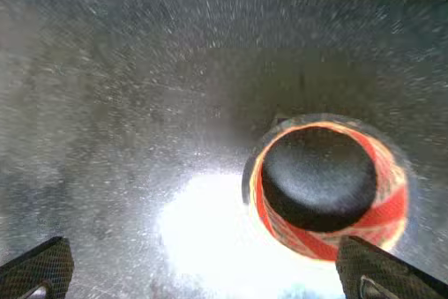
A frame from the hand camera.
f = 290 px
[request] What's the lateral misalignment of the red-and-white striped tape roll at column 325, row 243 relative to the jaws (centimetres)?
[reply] 7.4 centimetres right
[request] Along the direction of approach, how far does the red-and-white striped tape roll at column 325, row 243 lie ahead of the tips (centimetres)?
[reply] 6.0 centimetres
